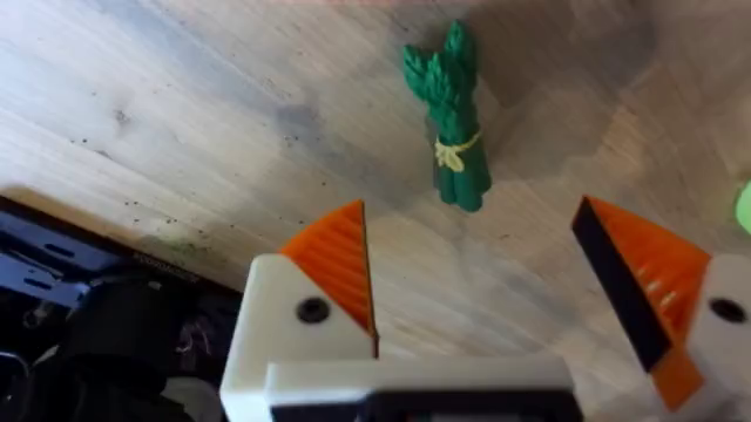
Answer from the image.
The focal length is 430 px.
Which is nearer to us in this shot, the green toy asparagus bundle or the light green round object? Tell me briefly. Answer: That's the green toy asparagus bundle.
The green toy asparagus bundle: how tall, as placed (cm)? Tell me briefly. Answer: It stands 2.3 centimeters high.
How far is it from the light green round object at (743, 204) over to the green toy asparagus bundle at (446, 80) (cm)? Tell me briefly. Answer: Around 23.1 centimeters, point to point.
